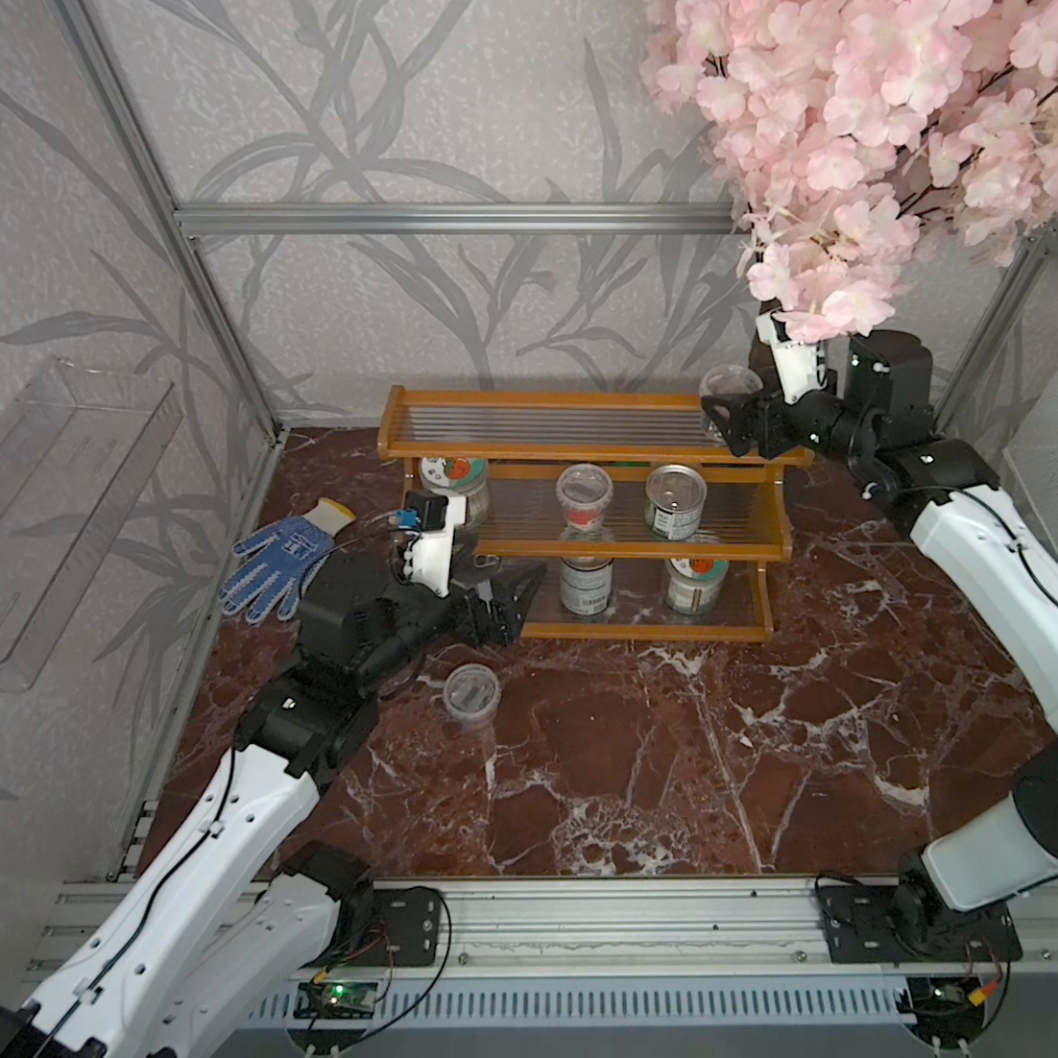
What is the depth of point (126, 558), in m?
0.90
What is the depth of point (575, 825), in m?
0.82
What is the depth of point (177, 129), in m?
0.89
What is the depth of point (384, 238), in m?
1.01
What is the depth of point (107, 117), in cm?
84.0
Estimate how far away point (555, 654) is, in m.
0.96
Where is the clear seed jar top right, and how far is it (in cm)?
(722, 379), 80.1 cm
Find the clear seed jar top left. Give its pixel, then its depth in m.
(471, 689), 0.866 m
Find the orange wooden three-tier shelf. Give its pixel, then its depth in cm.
(642, 522), 89.4 cm
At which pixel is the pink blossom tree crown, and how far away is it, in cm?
(857, 138), 47.4 cm
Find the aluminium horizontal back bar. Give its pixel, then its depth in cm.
(197, 222), 95.2 cm
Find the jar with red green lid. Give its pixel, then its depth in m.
(455, 476), 0.850 m
